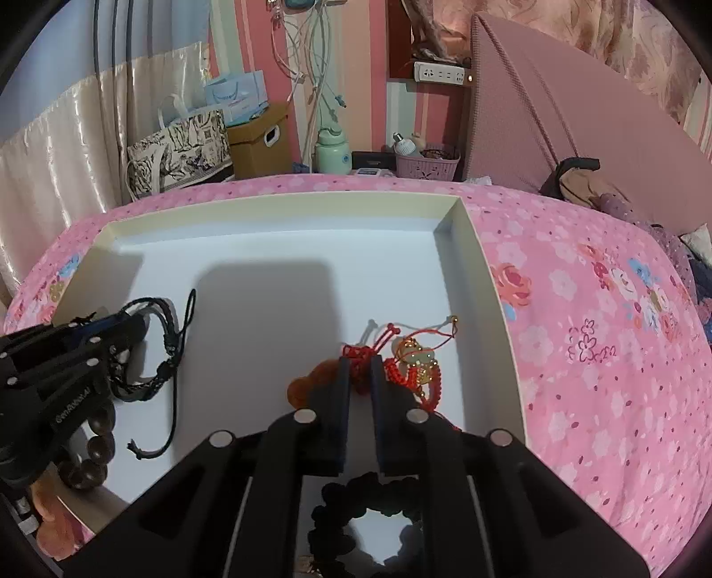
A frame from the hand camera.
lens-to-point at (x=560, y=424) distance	4.2 in
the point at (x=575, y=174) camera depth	22.5 in
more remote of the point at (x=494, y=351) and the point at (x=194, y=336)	The point at (x=194, y=336)
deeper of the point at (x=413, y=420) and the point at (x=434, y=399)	The point at (x=434, y=399)
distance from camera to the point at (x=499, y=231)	7.6 in
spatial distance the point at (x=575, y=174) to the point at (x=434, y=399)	34.3 in
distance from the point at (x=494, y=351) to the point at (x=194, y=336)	6.7 in
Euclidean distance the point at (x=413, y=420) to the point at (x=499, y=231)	7.0 in
